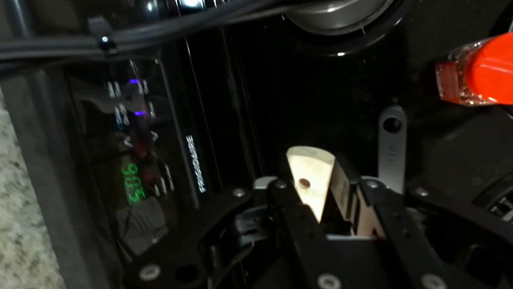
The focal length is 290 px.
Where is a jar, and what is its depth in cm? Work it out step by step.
Pixel: (491, 70)
Edge pixels: (473, 42), (473, 106)
Span in the image = 106 - 42 = 64 px
Real span ~ 5.6 cm
Depth = focal length * real span / span in the image = 290 * 5.6 / 64 = 25.4 cm
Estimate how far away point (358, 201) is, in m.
0.13
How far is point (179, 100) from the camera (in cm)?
32.1
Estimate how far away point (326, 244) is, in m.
0.08
